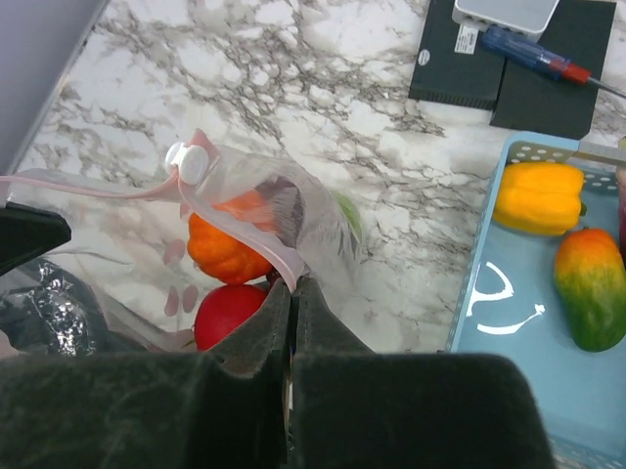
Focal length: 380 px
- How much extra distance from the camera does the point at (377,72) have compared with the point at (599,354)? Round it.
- ~9cm
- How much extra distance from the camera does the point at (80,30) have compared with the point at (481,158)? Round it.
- ~17cm
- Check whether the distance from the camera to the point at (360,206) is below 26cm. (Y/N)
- N
